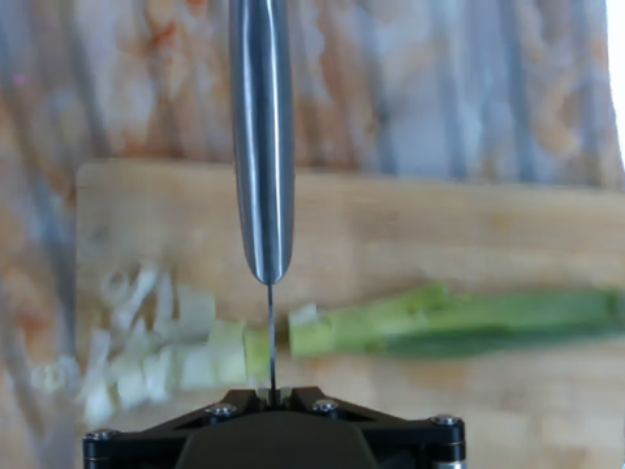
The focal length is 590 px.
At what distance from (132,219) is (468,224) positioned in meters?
0.191

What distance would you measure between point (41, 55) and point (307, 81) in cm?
14.9

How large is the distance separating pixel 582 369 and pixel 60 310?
316 mm

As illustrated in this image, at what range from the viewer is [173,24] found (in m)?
0.326

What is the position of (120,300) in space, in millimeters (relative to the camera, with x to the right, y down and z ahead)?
(-109, 37, 328)

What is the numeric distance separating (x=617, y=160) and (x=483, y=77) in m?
0.097

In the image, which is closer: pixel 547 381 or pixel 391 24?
pixel 391 24

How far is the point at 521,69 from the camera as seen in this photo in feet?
1.148

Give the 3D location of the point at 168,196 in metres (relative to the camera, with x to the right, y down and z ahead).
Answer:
(-0.080, -0.021, 0.324)

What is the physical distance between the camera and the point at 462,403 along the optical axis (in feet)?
1.182

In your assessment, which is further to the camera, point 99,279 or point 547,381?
point 547,381

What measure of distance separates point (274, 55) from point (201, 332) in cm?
21.2

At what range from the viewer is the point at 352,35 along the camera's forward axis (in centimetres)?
33.7

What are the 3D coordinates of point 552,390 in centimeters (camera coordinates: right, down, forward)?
(14.5, 9.4, 36.6)

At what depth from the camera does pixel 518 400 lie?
0.364 m

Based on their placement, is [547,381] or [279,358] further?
[547,381]

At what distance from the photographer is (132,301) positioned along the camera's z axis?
328mm

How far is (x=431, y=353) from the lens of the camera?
340 millimetres

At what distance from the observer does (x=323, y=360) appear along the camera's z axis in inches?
13.56

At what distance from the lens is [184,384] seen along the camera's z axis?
323 millimetres

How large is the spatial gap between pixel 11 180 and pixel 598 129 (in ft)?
1.129
